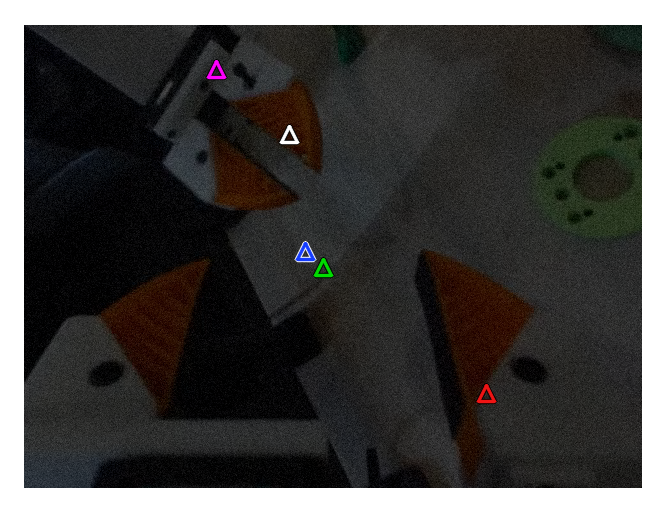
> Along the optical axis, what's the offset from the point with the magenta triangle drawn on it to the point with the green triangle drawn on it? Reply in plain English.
15.8 centimeters farther.
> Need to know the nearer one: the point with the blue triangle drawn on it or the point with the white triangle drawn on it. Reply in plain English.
the point with the white triangle drawn on it
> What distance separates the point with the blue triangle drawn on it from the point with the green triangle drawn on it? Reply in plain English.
I'd say 2.7 centimeters.
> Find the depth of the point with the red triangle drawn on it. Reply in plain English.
11.5 centimeters, roughly.
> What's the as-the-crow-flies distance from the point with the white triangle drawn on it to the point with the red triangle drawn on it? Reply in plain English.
That's roughly 22.0 centimeters.
